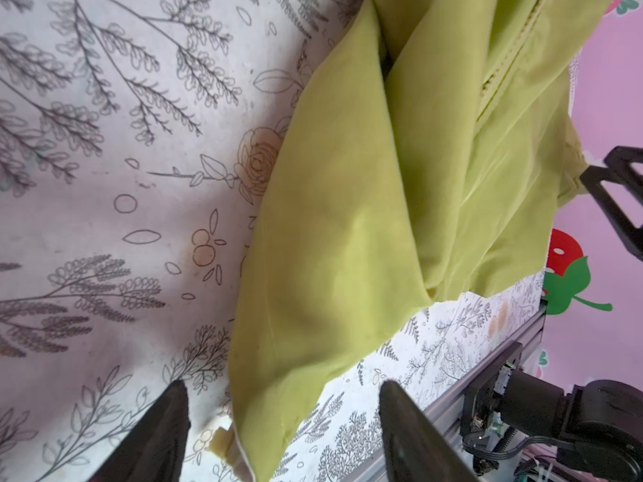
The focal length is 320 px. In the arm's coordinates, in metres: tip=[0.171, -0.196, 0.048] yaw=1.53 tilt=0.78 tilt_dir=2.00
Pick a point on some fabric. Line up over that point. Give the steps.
Fabric: pixel (427, 171)
Spot straight below the gripper: (212, 342)
Offset right in the picture ≈ 0.064 m
Offset up in the picture ≈ 0.063 m
Picture right, in the arm's axes = (cos(yaw), sin(yaw)) = (cos(1.53), sin(1.53)) = (0.041, 0.999)
Picture up, in the arm's axes = (-sin(yaw), cos(yaw)) = (-0.999, 0.041)
Move = offset right × picture right + offset up × picture up = 0.064 × (0.041, 0.999) + 0.063 × (-0.999, 0.041) = (-0.060, 0.067) m
New position = tip + move = (0.171, -0.196) + (-0.060, 0.067) = (0.111, -0.129) m
Length of the move = √((-0.060)² + 0.067²) = 0.090 m
Lined up before moving (within 0.02 m)? 0.090 ≥ 0.02, so no
